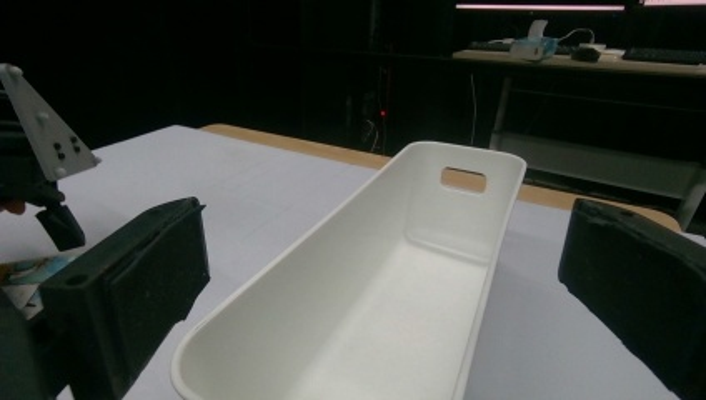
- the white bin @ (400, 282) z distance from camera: 30.3 centimeters
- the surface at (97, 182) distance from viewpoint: 47.3 centimeters
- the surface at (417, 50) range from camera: 166.7 centimeters
